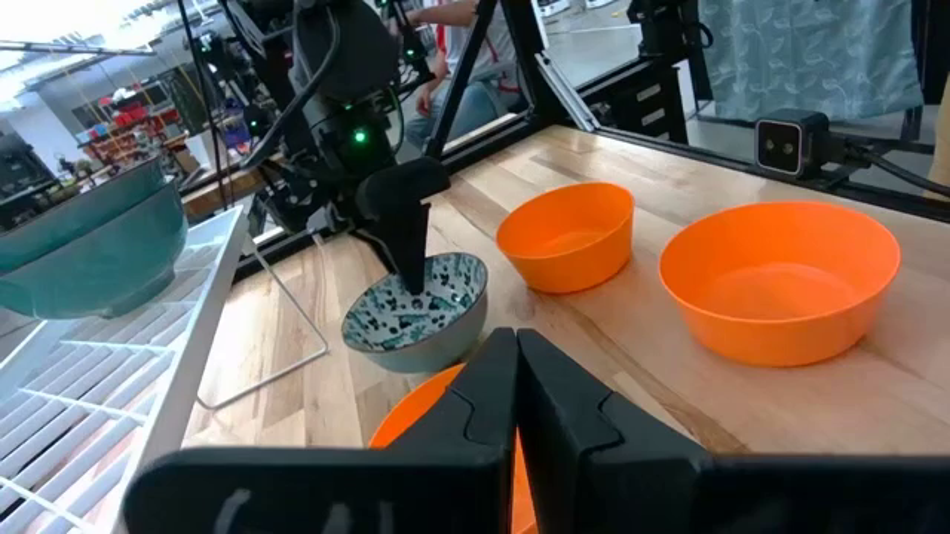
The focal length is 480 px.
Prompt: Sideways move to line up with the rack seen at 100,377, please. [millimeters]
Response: 201 mm to the left

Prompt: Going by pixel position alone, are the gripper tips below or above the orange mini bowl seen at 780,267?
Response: below

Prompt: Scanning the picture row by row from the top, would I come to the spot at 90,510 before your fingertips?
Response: no

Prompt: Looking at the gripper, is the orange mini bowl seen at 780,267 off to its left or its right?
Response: right

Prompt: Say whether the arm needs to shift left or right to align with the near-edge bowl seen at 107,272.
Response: left

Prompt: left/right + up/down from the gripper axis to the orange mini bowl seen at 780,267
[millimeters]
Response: 195 mm to the right, 54 mm down

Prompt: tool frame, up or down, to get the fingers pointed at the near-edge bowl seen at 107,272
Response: down

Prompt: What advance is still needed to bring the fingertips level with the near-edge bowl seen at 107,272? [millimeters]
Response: approximately 145 mm

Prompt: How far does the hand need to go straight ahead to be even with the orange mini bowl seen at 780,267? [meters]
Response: approximately 0.212 m

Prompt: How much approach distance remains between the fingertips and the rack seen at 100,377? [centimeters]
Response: approximately 10.9 cm

